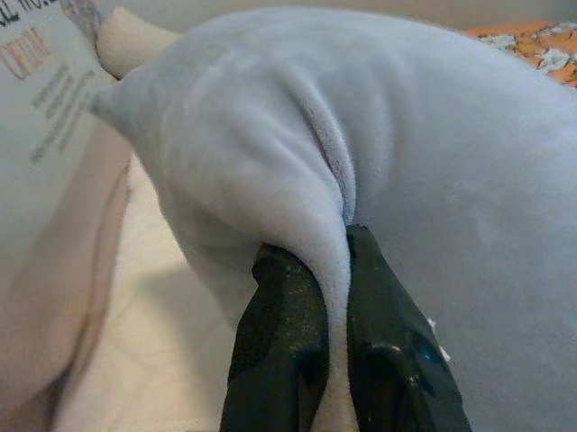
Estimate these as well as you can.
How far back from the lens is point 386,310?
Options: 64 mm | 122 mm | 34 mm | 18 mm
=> 64 mm
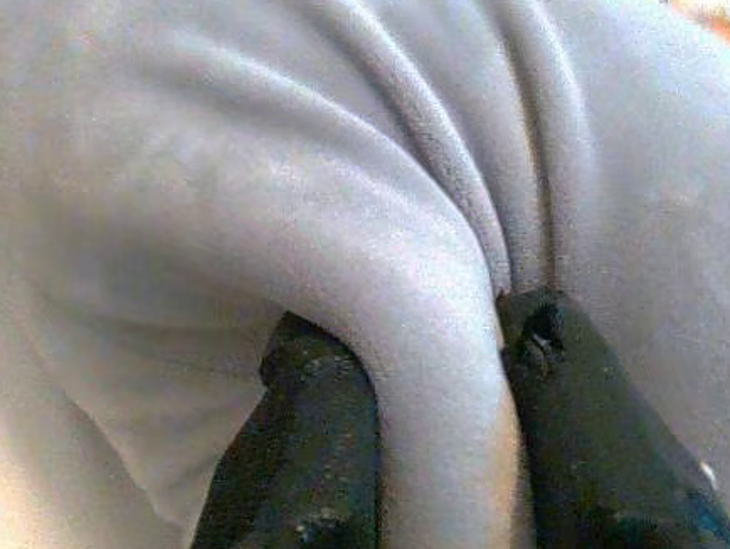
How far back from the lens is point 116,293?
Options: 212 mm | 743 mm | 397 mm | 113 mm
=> 113 mm
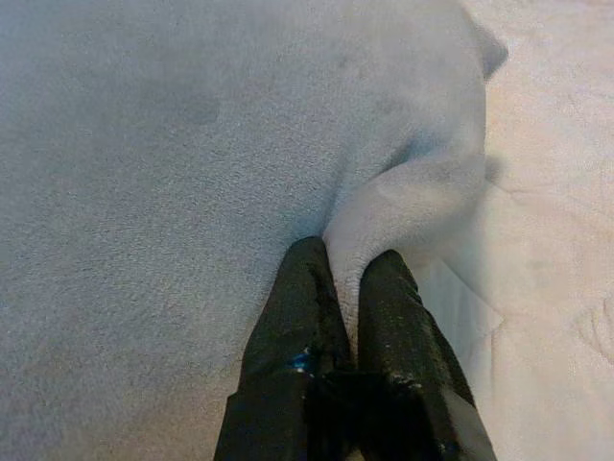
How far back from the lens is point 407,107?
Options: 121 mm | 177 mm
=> 121 mm
